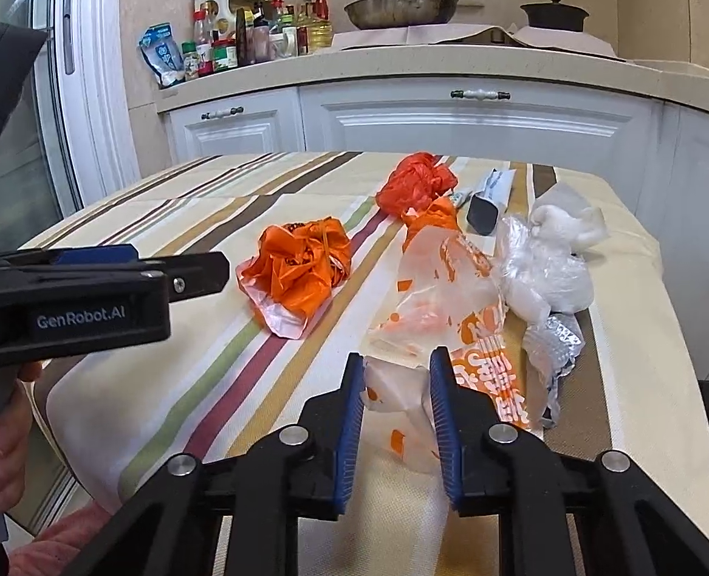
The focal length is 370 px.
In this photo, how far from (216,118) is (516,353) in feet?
2.803

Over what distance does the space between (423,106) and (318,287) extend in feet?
2.029

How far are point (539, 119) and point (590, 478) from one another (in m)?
0.749

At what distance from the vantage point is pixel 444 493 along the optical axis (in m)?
0.112

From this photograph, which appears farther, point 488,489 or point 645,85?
point 645,85

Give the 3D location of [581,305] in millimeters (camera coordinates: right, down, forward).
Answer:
(113, 10, 162)

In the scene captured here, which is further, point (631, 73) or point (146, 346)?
point (631, 73)

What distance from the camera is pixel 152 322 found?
0.093 m

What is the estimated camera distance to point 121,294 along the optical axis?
0.088 meters

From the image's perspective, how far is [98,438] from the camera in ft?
0.454

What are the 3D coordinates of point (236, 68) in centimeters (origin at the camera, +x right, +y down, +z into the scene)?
(-31.4, -54.5, 79.2)

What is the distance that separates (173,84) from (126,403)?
929mm

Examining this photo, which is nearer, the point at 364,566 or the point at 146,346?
the point at 364,566

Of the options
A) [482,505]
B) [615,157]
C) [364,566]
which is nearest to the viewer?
[482,505]

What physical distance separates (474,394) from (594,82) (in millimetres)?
744

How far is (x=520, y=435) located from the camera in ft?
0.243

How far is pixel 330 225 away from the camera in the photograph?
0.768ft

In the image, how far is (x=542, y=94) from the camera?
59.1 cm

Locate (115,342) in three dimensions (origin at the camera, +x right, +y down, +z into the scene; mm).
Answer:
(-66, 15, 86)

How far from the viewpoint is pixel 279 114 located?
0.759m

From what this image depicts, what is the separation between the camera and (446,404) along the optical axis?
3.60 inches

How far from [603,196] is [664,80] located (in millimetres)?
470

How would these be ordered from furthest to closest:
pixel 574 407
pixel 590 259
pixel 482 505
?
pixel 590 259 → pixel 574 407 → pixel 482 505
